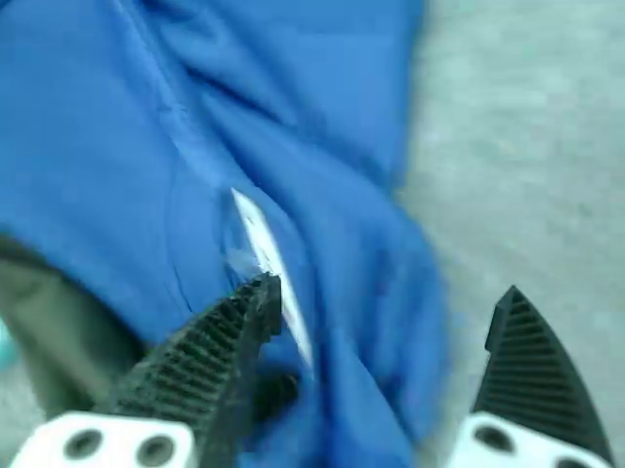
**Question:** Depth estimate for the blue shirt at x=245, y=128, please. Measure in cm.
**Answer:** 17.4 cm

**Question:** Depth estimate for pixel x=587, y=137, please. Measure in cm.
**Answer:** 17.6 cm

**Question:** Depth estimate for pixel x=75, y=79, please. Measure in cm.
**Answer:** 17.5 cm

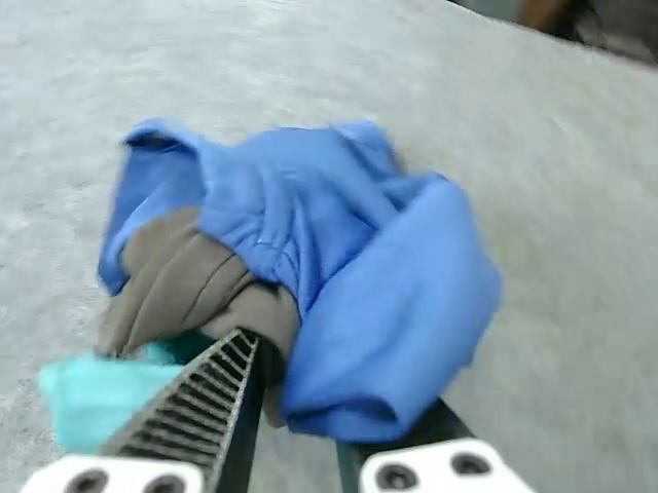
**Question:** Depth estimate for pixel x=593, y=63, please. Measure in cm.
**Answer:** 38.3 cm

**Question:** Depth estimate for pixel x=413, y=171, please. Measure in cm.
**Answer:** 36.1 cm

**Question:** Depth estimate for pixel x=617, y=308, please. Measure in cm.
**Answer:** 32.9 cm

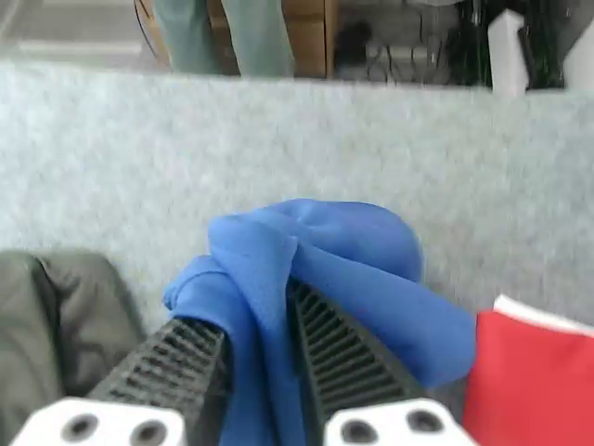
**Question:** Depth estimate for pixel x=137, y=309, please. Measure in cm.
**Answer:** 34.3 cm

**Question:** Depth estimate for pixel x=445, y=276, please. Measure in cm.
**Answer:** 31.9 cm

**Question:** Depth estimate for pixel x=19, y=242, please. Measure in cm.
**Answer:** 38.2 cm

